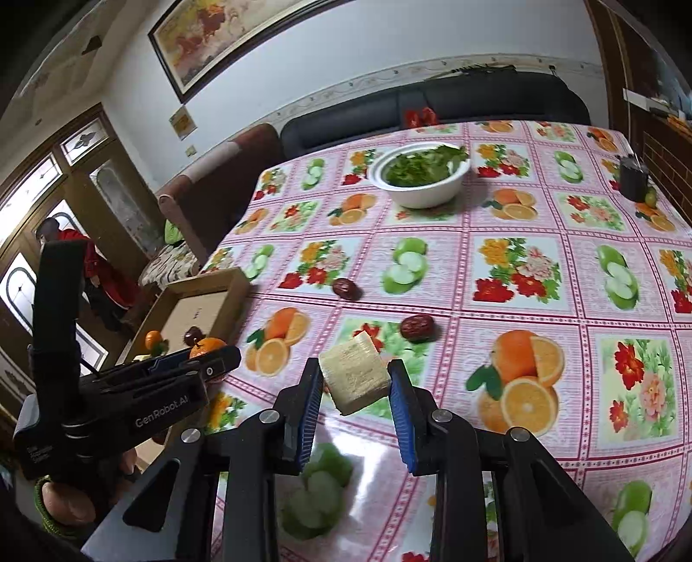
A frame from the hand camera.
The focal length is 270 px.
Quick one: point column 388, row 161 or point column 169, row 212, which is farther out from the camera?
A) point column 388, row 161 B) point column 169, row 212
-> B) point column 169, row 212
Determine the additional camera distance of point column 149, row 157 over point column 313, row 210.
A) 166.7 cm B) 356.2 cm C) 761.4 cm D) 1627.4 cm
-> A) 166.7 cm
camera to point column 405, row 86 distance pls
A) 113.2 cm B) 62.6 cm
-> A) 113.2 cm
Need depth of point column 329, row 119 from the camera.
A) 62.6 cm B) 133.2 cm C) 283.3 cm
-> B) 133.2 cm
More than 30 cm between the camera and point column 324, row 172?
A) No B) Yes
-> B) Yes
